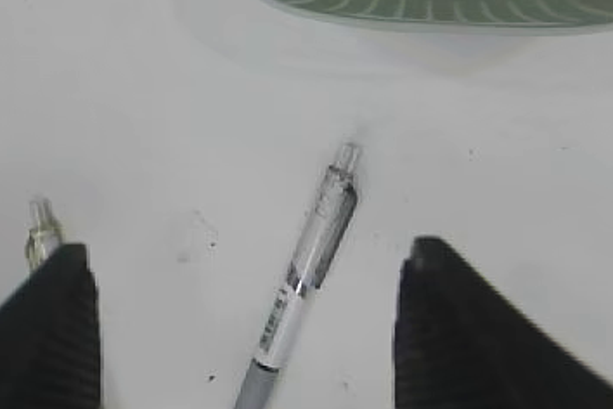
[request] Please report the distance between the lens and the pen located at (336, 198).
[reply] 33 centimeters.
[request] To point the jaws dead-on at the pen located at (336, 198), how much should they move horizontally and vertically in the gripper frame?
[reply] Right 4 centimeters and down 11 centimeters.
